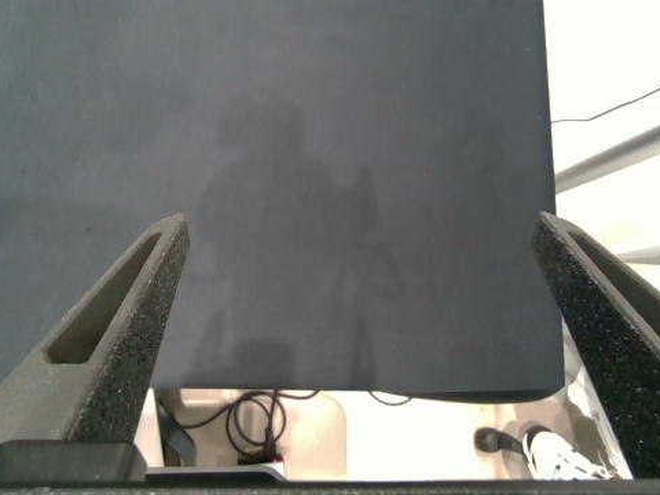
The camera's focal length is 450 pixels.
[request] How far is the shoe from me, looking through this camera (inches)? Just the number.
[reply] 40.4
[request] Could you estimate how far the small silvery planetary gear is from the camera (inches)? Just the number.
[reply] Not in frame.
